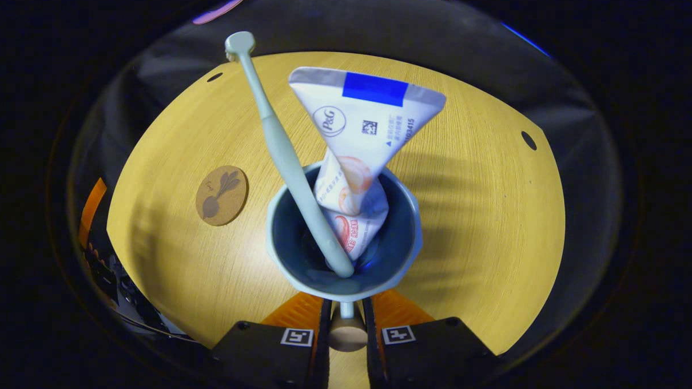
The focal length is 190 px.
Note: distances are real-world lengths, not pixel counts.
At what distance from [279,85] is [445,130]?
0.29 meters

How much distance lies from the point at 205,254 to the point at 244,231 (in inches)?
2.75

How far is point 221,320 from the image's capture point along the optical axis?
130 mm

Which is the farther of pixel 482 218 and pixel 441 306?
pixel 482 218

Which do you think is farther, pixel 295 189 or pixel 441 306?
pixel 441 306

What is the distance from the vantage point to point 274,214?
0.266 ft

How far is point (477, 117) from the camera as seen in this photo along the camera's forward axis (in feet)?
0.83

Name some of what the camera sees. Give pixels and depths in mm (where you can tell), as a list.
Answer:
- cup (392, 247)
- coaster (221, 187): 191 mm

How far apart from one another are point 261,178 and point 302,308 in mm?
164

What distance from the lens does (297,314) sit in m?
0.08

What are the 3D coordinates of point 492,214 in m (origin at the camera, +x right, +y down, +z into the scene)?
(0.192, 0.027, 0.183)

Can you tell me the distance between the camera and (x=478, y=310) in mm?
138

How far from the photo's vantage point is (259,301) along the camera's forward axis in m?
0.15

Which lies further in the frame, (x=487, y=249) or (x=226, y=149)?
(x=226, y=149)

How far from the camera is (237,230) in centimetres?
17.5

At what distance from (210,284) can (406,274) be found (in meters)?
0.22

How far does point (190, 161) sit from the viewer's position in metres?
0.21

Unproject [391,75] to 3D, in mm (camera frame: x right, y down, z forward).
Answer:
(90, -272, 286)
